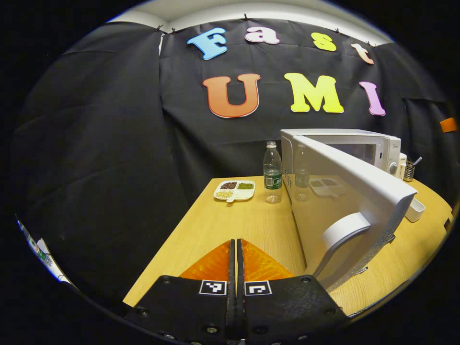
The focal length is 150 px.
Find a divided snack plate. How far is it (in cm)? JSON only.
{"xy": [240, 194], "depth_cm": 56.2}
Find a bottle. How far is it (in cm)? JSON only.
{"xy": [272, 164], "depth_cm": 47.2}
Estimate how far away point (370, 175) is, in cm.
9.3
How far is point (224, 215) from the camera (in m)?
0.451
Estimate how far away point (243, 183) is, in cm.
65.7
